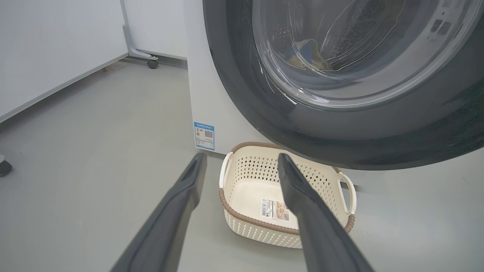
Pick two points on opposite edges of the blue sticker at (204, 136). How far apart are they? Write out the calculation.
True size ~ 6.7 cm
Opposite edges: (194, 136), (214, 136)
Size in pixels = 214 - 194 = 20 px
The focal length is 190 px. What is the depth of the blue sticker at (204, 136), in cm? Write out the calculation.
Depth = focal length * true size / size in pixels = 190 * 6.7 / 20 = 63.6 cm
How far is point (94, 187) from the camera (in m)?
0.525
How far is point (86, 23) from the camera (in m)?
0.821
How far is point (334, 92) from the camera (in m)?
0.410
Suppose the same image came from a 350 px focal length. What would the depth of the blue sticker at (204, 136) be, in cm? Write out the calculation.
Depth = focal length * true size / size in pixels = 350 * 6.7 / 20 = 117.2 cm
